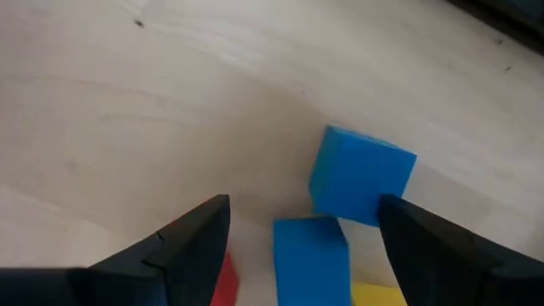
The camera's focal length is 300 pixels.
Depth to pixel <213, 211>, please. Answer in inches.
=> It's 3.5 in away.
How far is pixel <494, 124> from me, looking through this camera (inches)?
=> I'd estimate 5.2 in.
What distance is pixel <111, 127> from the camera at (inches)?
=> Around 5.4 in.
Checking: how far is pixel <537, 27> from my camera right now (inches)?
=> I'd estimate 4.3 in.
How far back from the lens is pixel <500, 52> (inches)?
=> I'd estimate 5.0 in.
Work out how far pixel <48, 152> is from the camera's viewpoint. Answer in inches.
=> Somewhere near 5.5 in.
